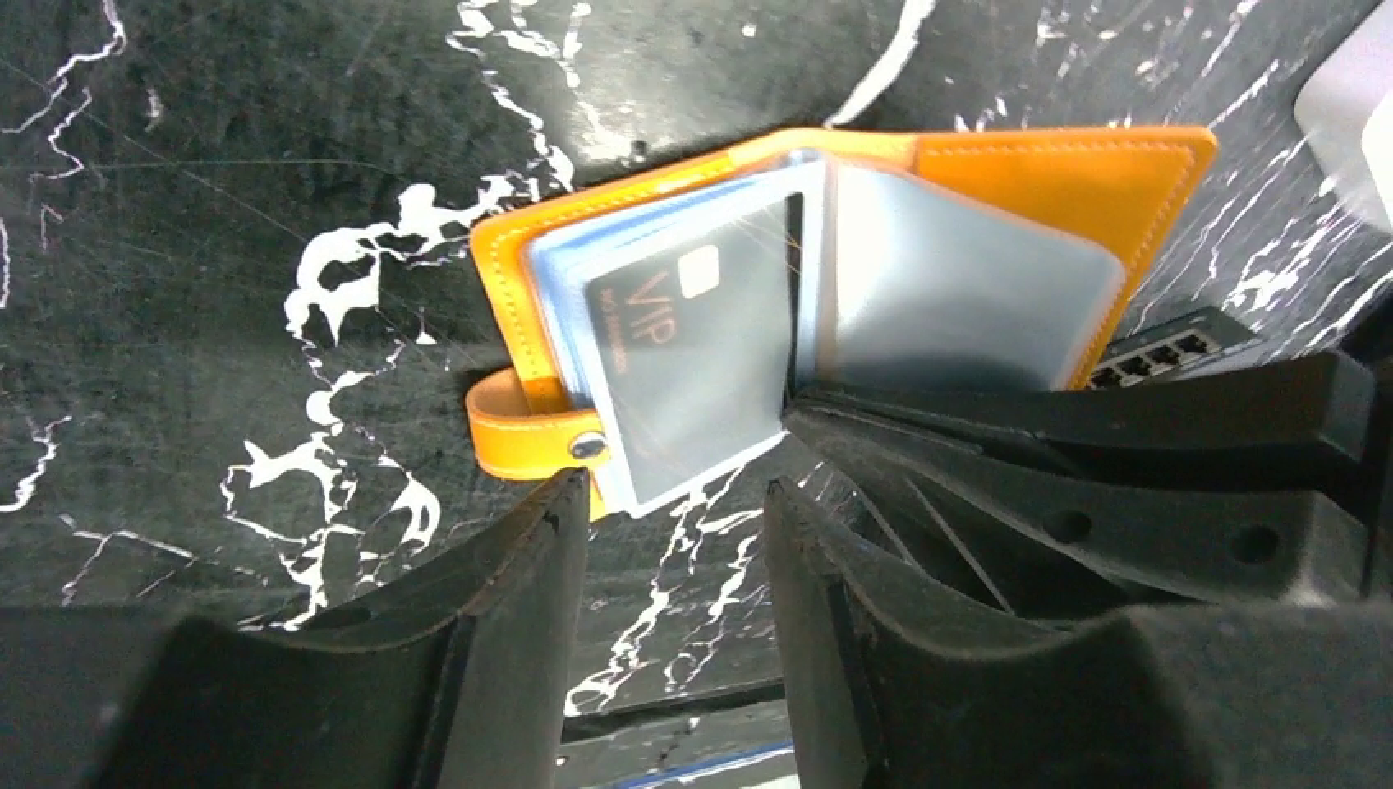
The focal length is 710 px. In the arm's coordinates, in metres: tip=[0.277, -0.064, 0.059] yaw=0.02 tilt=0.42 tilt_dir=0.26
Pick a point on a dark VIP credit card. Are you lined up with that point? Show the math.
Dark VIP credit card: pixel (689, 308)
Going straight down, the gripper lands at: (621, 390)
Error right in the picture ≈ 0.017 m
Error up in the picture ≈ 0.018 m
Picture right, in the arm's axes = (cos(yaw), sin(yaw)) = (cos(0.02), sin(0.02)) = (1.000, 0.020)
Picture up, in the arm's axes = (-sin(yaw), cos(yaw)) = (-0.020, 1.000)
Move = error right × picture right + error up × picture up = 0.017 × (1.000, 0.020) + 0.018 × (-0.020, 1.000) = (0.017, 0.018) m
New position = tip + move = (0.277, -0.064) + (0.017, 0.018) = (0.294, -0.046) m
Distance to move = √(0.017² + 0.018²) = 0.025 m
Lined up (within 0.02 m)? 0.025 ≥ 0.02, so no
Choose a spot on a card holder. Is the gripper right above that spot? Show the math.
Card holder: pixel (1094, 181)
Going straight down, the gripper lands at: (621, 390)
Error right in the picture ≈ 0.099 m
Error up in the picture ≈ 0.046 m
Picture right, in the arm's axes = (cos(yaw), sin(yaw)) = (cos(0.02), sin(0.02)) = (1.000, 0.020)
Picture up, in the arm's axes = (-sin(yaw), cos(yaw)) = (-0.020, 1.000)
Move = error right × picture right + error up × picture up = 0.099 × (1.000, 0.020) + 0.046 × (-0.020, 1.000) = (0.098, 0.048) m
New position = tip + move = (0.277, -0.064) + (0.098, 0.048) = (0.375, -0.016) m
Distance to move = √(0.098² + 0.048²) = 0.109 m
Lined up (within 0.02 m)? 0.109 ≥ 0.02, so no
